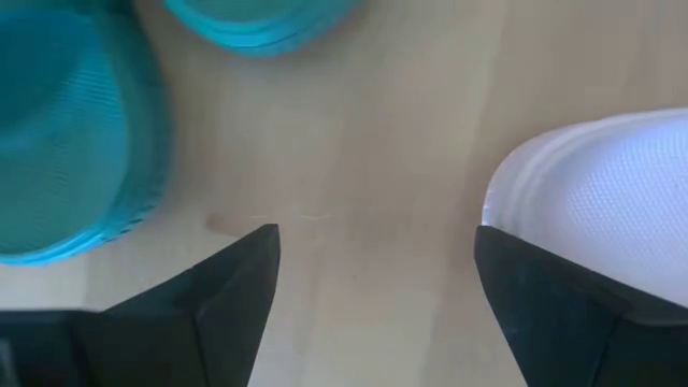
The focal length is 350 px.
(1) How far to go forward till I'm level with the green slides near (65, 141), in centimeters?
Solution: Approximately 1.8 cm.
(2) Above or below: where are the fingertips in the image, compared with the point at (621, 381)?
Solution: Above.
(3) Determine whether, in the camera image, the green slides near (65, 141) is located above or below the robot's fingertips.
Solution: Above.
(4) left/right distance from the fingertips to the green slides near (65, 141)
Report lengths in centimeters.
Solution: Left by 10.3 cm.
